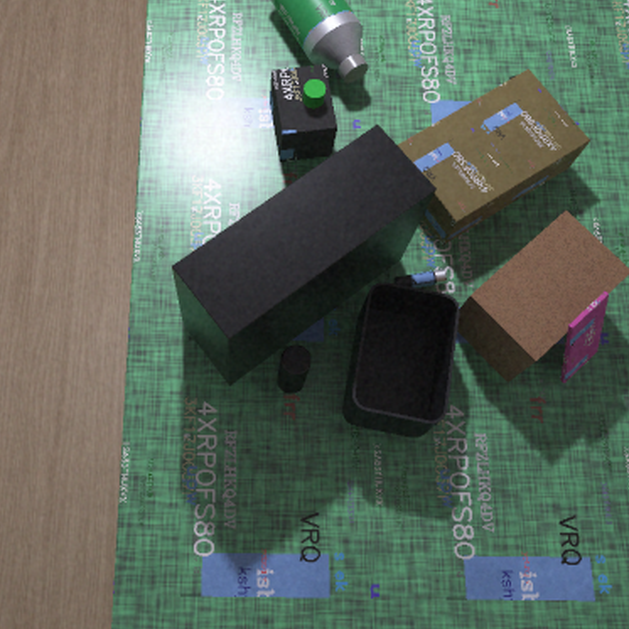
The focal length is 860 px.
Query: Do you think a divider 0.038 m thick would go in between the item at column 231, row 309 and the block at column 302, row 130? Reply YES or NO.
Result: YES
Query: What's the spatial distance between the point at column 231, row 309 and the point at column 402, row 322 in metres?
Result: 0.237
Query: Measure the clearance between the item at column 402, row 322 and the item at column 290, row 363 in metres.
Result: 0.040
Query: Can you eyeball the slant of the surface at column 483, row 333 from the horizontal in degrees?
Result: 90
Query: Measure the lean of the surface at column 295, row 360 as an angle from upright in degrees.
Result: 90
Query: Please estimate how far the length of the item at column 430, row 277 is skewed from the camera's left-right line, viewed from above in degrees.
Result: 12
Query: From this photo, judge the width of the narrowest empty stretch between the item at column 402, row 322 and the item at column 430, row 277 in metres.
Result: 0.019
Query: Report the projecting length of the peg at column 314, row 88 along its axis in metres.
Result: 0.019
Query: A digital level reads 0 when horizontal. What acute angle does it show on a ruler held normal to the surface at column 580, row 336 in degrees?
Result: 21
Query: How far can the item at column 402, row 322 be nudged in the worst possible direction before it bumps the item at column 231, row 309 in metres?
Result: 0.018
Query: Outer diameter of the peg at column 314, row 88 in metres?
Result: 0.022
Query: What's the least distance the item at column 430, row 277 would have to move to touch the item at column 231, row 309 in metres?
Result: 0.012
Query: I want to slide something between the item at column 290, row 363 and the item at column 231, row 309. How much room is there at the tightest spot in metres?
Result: 0.017
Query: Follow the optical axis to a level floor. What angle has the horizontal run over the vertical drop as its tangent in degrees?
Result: 18
